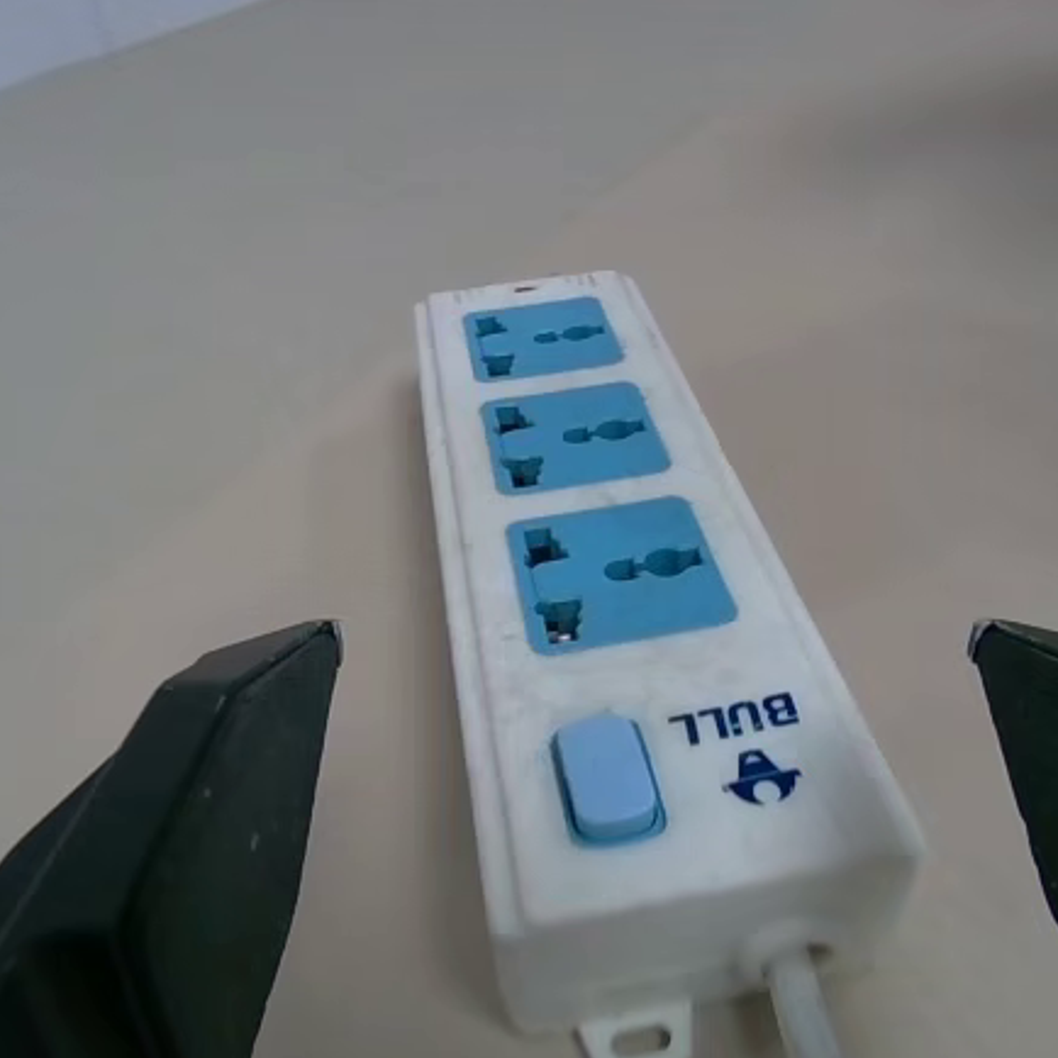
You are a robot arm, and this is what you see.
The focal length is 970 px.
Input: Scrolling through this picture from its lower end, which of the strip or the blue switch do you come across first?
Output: The blue switch
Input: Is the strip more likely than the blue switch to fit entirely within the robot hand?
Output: No
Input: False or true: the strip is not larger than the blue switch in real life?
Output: False
